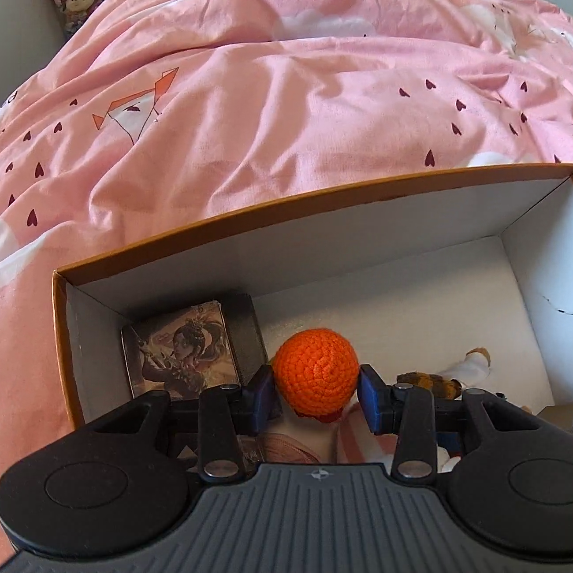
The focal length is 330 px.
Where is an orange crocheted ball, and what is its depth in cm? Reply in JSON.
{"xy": [316, 366], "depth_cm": 12.9}
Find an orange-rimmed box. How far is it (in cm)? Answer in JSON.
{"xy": [510, 259], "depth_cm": 24.9}
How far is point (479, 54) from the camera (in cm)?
29.8
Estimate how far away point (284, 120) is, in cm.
24.8
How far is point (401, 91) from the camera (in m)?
0.268
